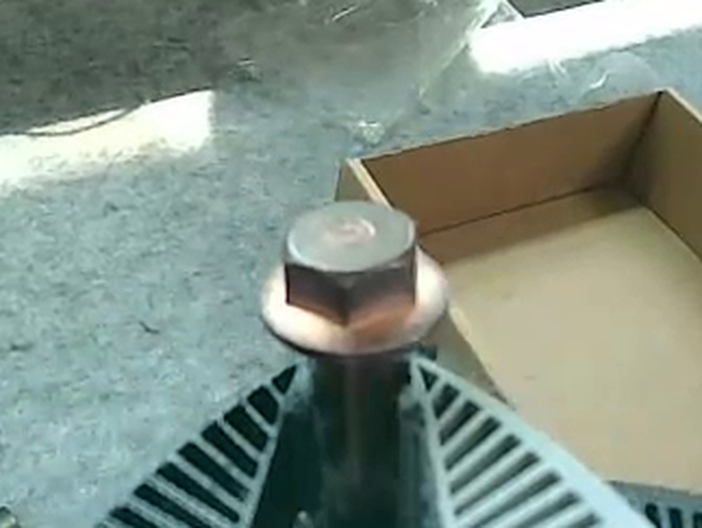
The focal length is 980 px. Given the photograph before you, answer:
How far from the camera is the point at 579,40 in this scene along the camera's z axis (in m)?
0.524

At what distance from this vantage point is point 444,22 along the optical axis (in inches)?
18.69

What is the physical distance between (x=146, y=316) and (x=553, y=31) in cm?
29.4

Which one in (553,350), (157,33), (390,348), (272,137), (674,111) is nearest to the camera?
(390,348)

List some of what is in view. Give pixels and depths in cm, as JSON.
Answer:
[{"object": "bolt", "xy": [357, 283], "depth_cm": 10.9}]

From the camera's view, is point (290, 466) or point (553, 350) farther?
point (553, 350)

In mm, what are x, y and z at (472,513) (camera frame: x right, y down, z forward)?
(12, 25, 98)

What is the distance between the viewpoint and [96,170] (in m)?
0.394

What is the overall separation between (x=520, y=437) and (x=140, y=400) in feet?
0.750

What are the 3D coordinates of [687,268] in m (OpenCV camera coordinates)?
(0.136, 0.002, 0.395)

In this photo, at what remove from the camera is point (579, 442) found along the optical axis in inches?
12.96

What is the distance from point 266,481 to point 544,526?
33 millimetres

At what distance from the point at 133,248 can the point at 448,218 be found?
0.400ft

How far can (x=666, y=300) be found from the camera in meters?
0.382

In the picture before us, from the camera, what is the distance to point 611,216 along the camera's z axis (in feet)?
1.365

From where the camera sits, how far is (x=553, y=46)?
514mm

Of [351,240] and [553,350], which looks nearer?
[351,240]

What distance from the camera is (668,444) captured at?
1.097ft
